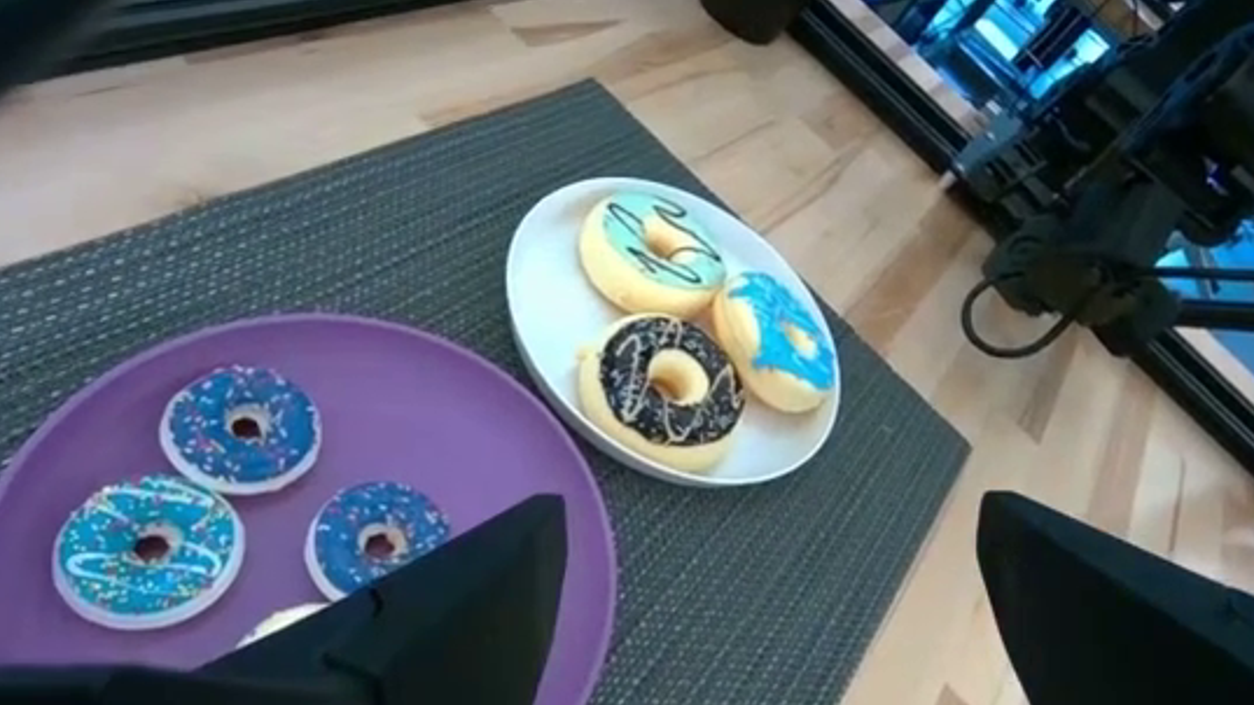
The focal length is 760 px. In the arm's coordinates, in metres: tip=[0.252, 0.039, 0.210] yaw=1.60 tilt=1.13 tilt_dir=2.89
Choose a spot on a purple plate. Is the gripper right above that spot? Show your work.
Purple plate: pixel (52, 440)
Going straight down, the gripper lands: below the image
Offset right in the image: about -0.140 m
Offset up in the image: about 0.083 m
Image right, in the arm's axes = (cos(yaw), sin(yaw)) = (cos(1.60), sin(1.60)) = (-0.029, 1.000)
Image up, in the arm's axes = (-sin(yaw), cos(yaw)) = (-1.000, -0.029)
Move = offset right * image right + offset up * image up = -0.140 * (-0.029, 1.000) + 0.083 * (-1.000, -0.029) = (-0.079, -0.142) m
Goal = tip + move = (0.252, 0.039) + (-0.079, -0.142) = (0.173, -0.103) m
Length of the move = sqrt((-0.079)^2 + (-0.142)^2) = 0.162 m
Lined up (within 0.02 m)? 0.162 >= 0.02, so no
